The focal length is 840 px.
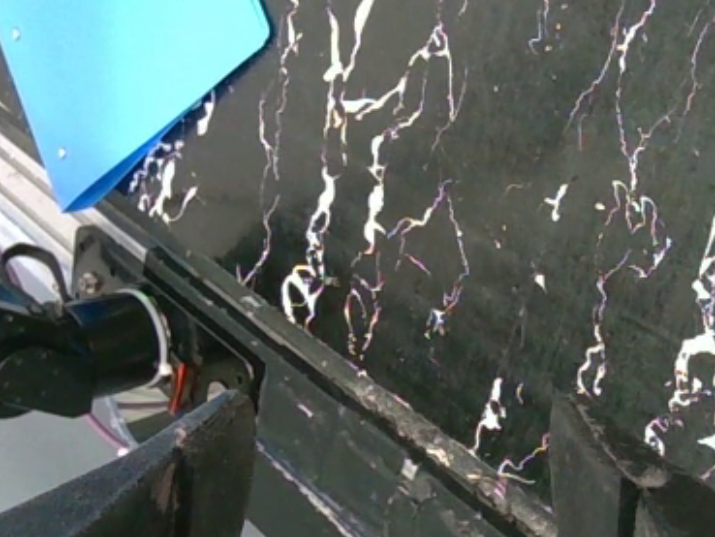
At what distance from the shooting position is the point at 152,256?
560 millimetres

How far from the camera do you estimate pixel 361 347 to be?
0.438m

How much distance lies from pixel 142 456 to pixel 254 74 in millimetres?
370

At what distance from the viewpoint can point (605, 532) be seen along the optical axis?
0.095 metres

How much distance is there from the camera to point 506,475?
384mm

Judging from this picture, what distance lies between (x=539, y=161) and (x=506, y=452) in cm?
13.5

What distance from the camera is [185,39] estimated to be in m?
0.484

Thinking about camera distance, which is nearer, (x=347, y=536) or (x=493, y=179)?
(x=493, y=179)

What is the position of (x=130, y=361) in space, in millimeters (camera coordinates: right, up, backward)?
(-137, -57, -526)

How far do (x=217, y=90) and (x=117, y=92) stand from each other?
0.083 meters

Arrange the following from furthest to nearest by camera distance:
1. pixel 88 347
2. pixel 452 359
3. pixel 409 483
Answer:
pixel 88 347 → pixel 409 483 → pixel 452 359

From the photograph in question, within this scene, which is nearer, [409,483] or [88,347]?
[409,483]

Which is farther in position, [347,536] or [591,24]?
[347,536]

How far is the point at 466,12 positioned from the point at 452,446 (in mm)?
202

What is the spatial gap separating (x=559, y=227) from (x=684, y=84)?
0.077m

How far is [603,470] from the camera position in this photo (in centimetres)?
10.0

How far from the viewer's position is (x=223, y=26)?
46.2 centimetres

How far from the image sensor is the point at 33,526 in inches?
3.49

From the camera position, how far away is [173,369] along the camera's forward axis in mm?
549

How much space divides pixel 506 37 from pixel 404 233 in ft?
0.344

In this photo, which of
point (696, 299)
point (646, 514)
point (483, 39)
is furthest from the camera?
point (483, 39)

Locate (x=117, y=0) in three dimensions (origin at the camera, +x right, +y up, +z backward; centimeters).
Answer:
(-13.9, 15.7, -51.7)

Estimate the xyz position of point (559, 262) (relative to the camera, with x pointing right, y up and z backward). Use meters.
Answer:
(0.084, 0.002, -0.345)
